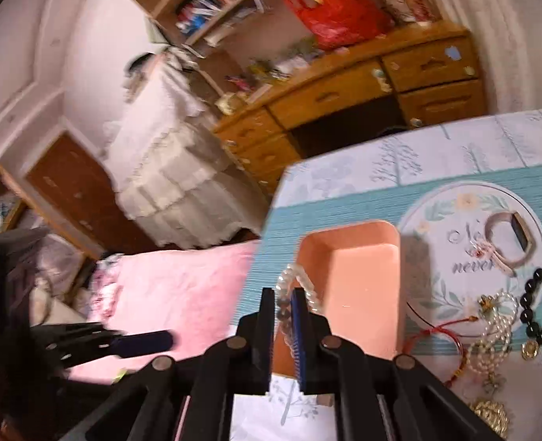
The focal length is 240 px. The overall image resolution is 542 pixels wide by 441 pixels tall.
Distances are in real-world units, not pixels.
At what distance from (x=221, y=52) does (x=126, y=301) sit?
1.481 meters

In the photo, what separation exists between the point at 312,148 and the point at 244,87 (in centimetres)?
57.5

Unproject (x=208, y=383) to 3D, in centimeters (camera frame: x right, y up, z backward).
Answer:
(-1.8, -4.5, -5.4)

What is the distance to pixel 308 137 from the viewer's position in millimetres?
1077

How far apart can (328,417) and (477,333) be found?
0.169m

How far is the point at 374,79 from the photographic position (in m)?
0.670

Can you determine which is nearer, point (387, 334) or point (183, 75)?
point (387, 334)

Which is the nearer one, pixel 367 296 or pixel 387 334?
pixel 387 334

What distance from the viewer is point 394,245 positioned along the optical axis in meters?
0.260

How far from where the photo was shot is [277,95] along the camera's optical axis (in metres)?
0.858

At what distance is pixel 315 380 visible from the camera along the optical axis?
0.198ft

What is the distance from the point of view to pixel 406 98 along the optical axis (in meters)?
0.670

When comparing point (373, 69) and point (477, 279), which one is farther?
point (373, 69)

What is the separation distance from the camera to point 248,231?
160.8 cm

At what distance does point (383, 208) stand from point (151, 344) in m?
0.320

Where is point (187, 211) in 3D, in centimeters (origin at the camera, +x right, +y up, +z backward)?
(-56.3, 6.5, -156.8)

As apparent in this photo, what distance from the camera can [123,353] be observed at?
152 mm
